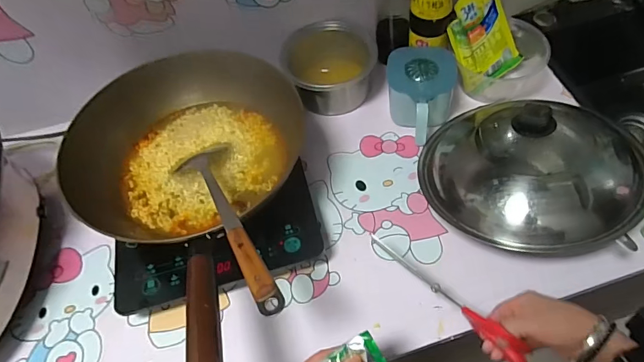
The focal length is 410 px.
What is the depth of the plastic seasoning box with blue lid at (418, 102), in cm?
68.0
